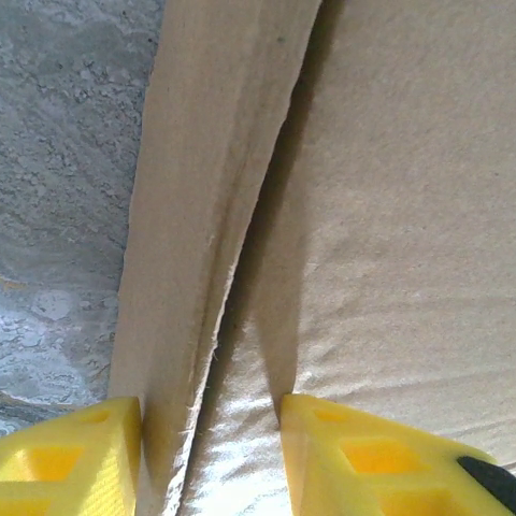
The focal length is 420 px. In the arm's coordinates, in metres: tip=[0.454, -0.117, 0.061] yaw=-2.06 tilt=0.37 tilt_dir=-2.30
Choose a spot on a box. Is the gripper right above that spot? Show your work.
Box: at (382, 271)
Going straight down, the gripper lands at: (207, 417)
Gap right in the picture ≈ 0.041 m
Gap up in the picture ≈ 0.027 m
Picture right, in the arm's axes = (cos(yaw), sin(yaw)) = (cos(-2.06), sin(-2.06)) = (-0.470, -0.883)
Picture up, in the arm's axes = (-sin(yaw), cos(yaw)) = (0.883, -0.470)
Move = gap right × picture right + gap up × picture up = 0.041 × (-0.470, -0.883) + 0.027 × (0.883, -0.470) = (0.005, -0.049) m
Target = tip + move = (0.454, -0.117) + (0.005, -0.049) = (0.459, -0.166) m
Length of the move = √(0.005² + (-0.049)²) = 0.049 m
Lined up (within 0.02 m)? 0.049 ≥ 0.02, so no
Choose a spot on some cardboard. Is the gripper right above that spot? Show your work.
Cardboard: at (229, 59)
Going straight down, the gripper lands at: (207, 417)
Gap right in the picture ≈ 0.007 m
Gap up in the picture ≈ 0.070 m
Picture right, in the arm's axes = (cos(yaw), sin(yaw)) = (cos(-2.06), sin(-2.06)) = (-0.470, -0.883)
Picture up, in the arm's axes = (-sin(yaw), cos(yaw)) = (0.883, -0.470)
Move = gap right × picture right + gap up × picture up = 0.007 × (-0.470, -0.883) + 0.070 × (0.883, -0.470) = (0.059, -0.039) m
Target = tip + move = (0.454, -0.117) + (0.059, -0.039) = (0.513, -0.156) m
Length of the move = √(0.059² + (-0.039)²) = 0.071 m
Lined up (within 0.02 m)? 0.071 ≥ 0.02, so no
